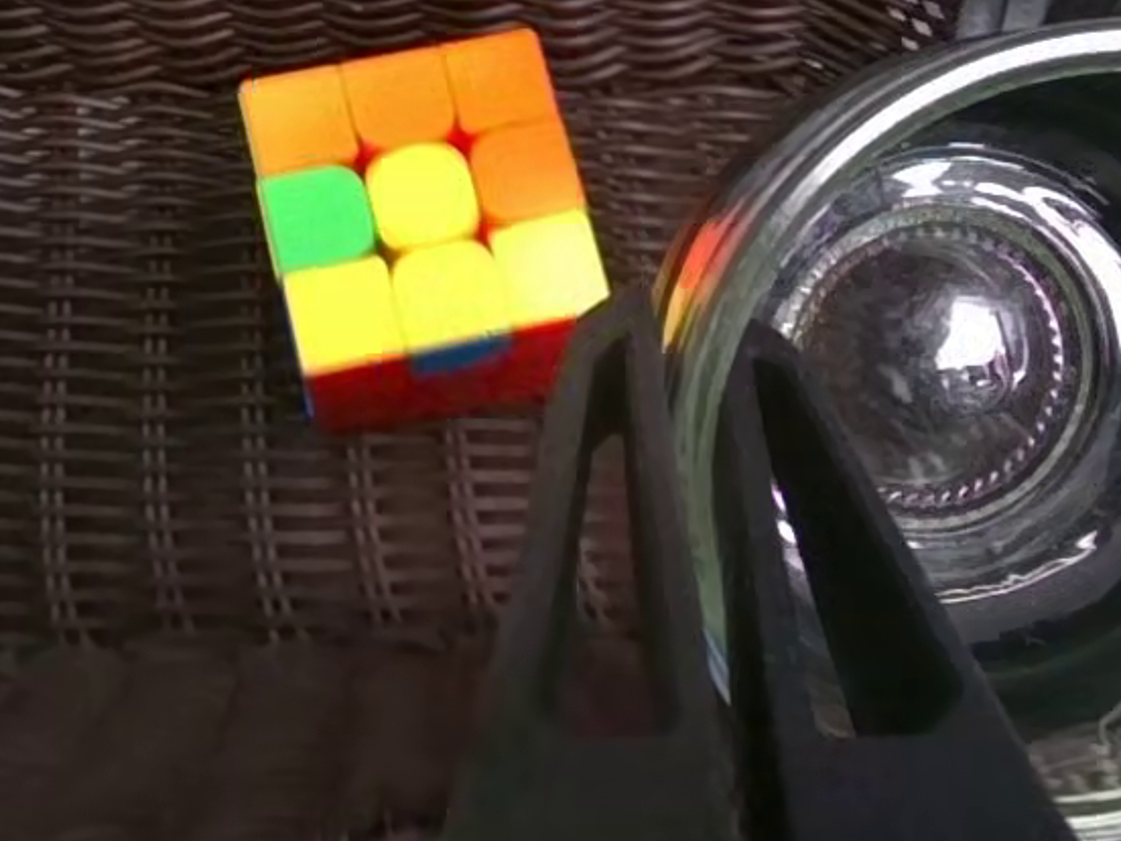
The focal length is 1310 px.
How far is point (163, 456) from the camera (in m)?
0.279
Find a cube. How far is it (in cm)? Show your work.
Location: (419, 183)
Edge pixels: (273, 265), (583, 200)
Apparent size = sqrt((583 - 273)^2 + (265 - 200)^2) = 317 px
Actual size ≈ 5.6 cm
Depth = focal length * actual size / apparent size = 1310 * 5.6 / 317 = 23.1 cm
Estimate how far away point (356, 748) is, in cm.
22.3
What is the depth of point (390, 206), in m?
0.231
